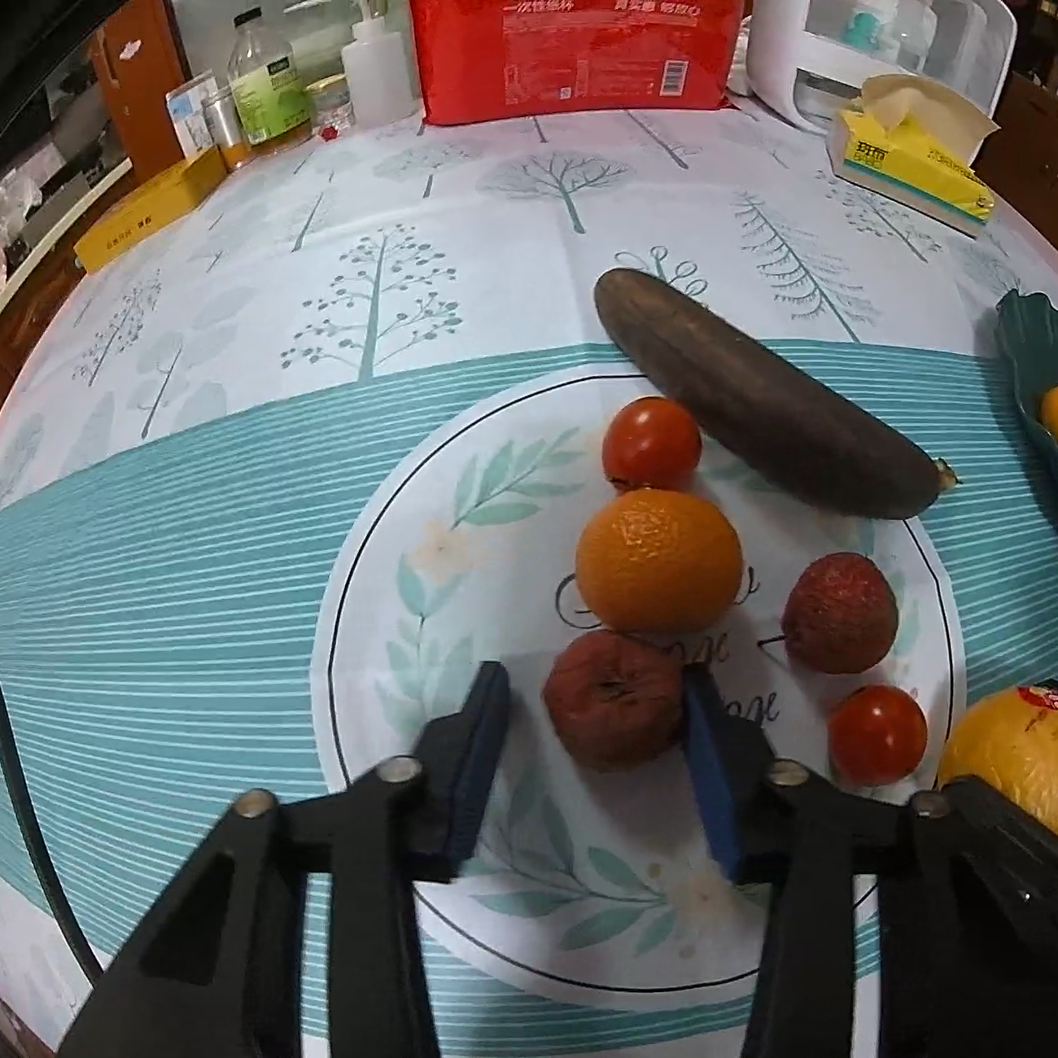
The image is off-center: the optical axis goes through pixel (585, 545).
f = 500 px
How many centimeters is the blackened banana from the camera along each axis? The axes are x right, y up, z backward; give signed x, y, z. (5.1, 4.1, -13.1)
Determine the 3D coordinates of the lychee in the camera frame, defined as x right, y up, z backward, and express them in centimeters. (6.2, -1.6, -11.1)
